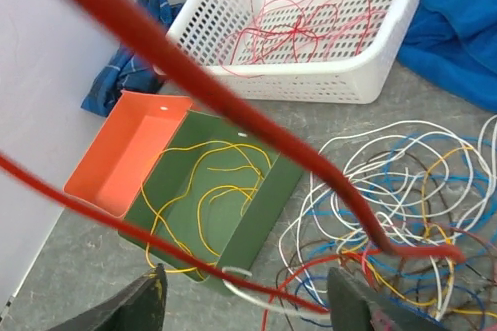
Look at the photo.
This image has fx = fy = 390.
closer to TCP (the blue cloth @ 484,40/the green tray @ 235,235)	green tray
